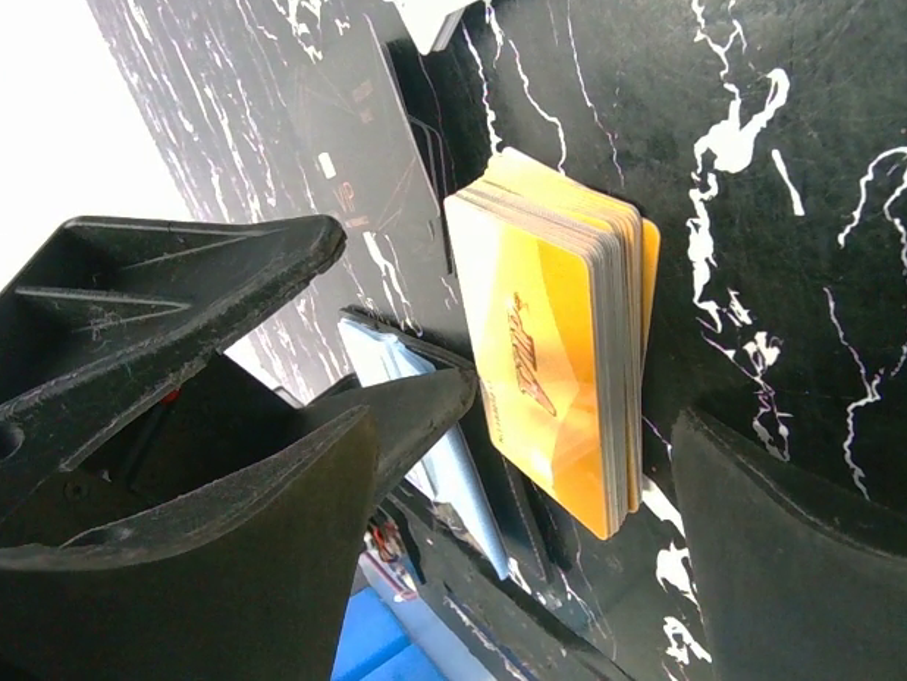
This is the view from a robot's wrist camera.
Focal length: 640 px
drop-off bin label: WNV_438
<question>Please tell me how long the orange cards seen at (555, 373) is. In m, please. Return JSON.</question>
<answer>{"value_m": 0.098}</answer>
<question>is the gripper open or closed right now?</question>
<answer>the gripper is open.</answer>
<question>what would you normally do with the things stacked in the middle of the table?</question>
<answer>they're cards, normally used for playing card games.</answer>
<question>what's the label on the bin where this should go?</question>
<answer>the drop-off bin label is WNV_438.</answer>
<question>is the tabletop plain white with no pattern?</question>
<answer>no, it's black with white marbling</answer>
